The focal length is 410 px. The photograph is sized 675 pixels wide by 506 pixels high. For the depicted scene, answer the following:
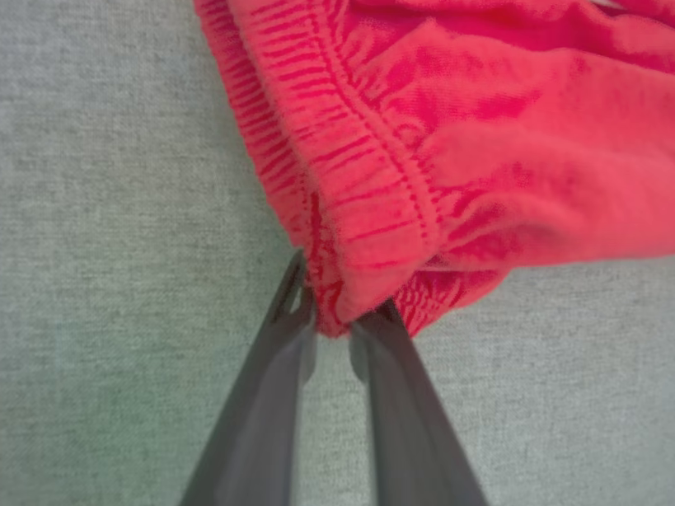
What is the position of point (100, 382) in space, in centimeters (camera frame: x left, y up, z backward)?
(6.1, -3.3, -10.0)

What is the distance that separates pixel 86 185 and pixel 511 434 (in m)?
0.152

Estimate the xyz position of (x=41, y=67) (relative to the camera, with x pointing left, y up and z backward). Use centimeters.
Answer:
(7.2, 4.5, -9.0)

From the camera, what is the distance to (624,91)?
4.82 inches

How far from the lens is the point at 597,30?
11.9 centimetres

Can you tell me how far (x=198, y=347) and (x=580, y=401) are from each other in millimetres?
135

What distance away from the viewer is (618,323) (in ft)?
0.493

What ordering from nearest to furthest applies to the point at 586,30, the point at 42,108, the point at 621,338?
1. the point at 42,108
2. the point at 586,30
3. the point at 621,338

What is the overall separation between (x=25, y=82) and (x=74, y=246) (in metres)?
0.041

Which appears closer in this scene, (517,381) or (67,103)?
(67,103)

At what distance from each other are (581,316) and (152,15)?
164 millimetres

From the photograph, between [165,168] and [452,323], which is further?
[452,323]

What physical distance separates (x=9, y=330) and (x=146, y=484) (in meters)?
0.054

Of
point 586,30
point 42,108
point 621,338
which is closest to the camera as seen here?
point 42,108

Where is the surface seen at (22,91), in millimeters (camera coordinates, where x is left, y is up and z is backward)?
(76, 39, -89)

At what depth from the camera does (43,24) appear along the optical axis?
8.9 cm

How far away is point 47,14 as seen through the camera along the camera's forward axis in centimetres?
8.9

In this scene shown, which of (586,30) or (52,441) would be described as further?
(586,30)

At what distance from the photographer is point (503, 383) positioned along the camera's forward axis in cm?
13.7

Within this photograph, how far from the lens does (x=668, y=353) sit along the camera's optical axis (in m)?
0.161

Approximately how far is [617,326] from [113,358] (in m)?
0.167

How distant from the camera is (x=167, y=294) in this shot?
0.103m

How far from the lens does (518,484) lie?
146mm
